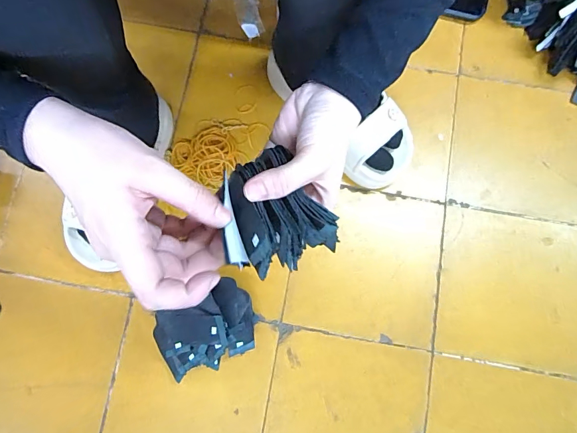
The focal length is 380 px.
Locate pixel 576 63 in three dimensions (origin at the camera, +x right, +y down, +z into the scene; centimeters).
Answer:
(40.6, -21.7, 56.3)

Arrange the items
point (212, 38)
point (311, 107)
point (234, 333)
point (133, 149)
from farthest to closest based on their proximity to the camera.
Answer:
1. point (212, 38)
2. point (234, 333)
3. point (311, 107)
4. point (133, 149)

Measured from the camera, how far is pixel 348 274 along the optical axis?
1.724 ft

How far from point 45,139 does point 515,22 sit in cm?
65.0

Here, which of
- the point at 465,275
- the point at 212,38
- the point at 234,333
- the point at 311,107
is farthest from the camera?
the point at 212,38

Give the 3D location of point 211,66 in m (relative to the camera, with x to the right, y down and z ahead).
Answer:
(-0.116, -0.226, 0.569)

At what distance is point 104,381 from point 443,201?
0.513m

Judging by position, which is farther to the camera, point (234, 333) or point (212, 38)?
point (212, 38)

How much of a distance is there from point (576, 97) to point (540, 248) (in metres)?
0.236

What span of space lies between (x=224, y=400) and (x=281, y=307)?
136mm

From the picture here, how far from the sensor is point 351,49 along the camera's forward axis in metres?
0.284

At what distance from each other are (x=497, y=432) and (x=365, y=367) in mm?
175

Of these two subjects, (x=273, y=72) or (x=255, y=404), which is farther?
(x=273, y=72)

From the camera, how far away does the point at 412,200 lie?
546 mm

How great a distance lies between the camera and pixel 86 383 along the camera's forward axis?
47.8 cm

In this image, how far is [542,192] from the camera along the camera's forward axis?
552 mm

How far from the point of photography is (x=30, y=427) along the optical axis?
0.458 meters

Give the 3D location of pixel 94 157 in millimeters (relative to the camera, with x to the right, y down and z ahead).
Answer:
(-110, -34, 212)

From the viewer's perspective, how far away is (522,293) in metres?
0.523

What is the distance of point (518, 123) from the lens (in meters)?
0.569

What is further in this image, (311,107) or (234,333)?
(234,333)

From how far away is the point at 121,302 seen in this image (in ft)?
1.646

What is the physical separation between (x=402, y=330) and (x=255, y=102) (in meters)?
0.376
